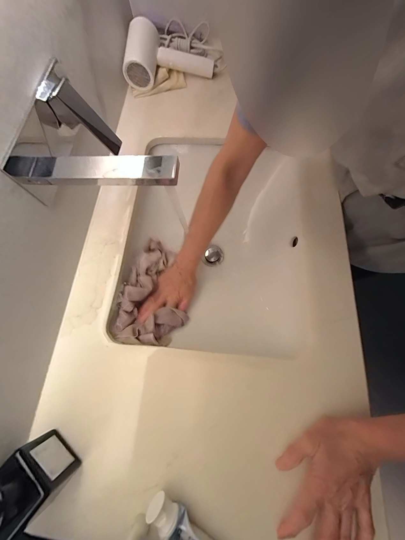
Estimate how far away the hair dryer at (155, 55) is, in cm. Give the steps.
Edges: (122, 63), (214, 63)
True size ≈ 22.3 cm
Apparent size = 214 − 122 = 92 px
Focal length ≈ 210 px
Distance from the camera = focal length × true size / apparent size = 210 × 22.3 / 92 = 50.9 cm
